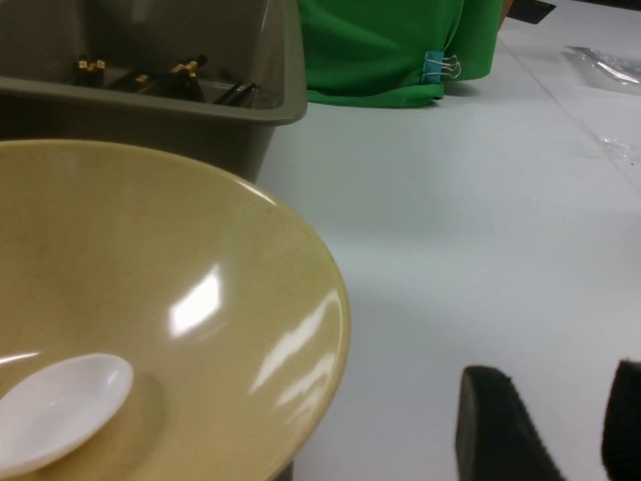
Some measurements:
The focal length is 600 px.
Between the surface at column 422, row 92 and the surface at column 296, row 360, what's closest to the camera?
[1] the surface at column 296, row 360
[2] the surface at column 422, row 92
[1]

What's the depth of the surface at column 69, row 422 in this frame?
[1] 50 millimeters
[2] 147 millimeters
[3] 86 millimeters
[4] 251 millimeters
[4]

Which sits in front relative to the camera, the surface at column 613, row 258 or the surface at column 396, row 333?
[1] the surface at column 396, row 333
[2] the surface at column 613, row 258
[1]

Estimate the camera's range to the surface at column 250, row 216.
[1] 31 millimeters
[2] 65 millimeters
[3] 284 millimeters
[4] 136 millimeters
[3]

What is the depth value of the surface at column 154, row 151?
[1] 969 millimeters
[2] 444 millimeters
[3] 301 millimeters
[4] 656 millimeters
[3]

